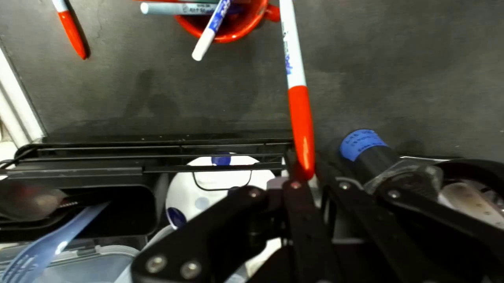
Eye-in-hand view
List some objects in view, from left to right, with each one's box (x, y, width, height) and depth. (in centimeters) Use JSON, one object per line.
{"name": "black dish rack", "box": [0, 131, 293, 111], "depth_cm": 28.8}
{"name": "red cup", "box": [174, 0, 106, 43], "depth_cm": 28.3}
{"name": "blue and white marker", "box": [192, 0, 39, 61], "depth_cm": 24.7}
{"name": "black bottle with blue tape", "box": [339, 129, 61, 55], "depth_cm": 38.9}

